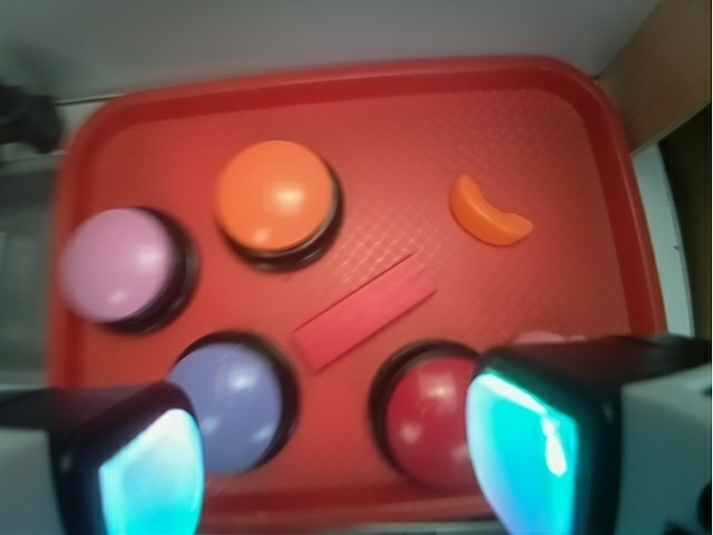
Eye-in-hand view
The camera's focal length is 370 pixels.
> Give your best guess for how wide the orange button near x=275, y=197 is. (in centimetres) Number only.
7.5
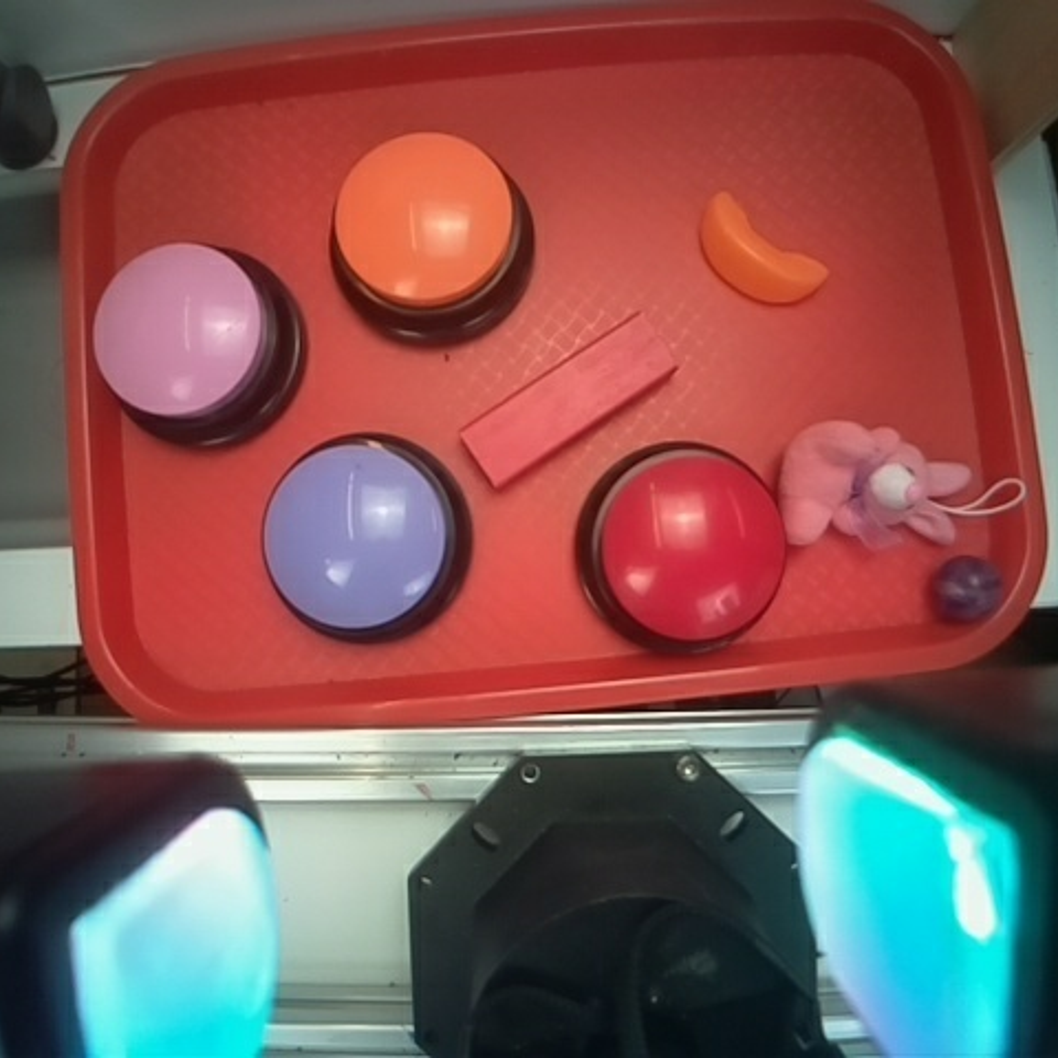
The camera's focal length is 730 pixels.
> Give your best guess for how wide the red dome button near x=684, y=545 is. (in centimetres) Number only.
7.9
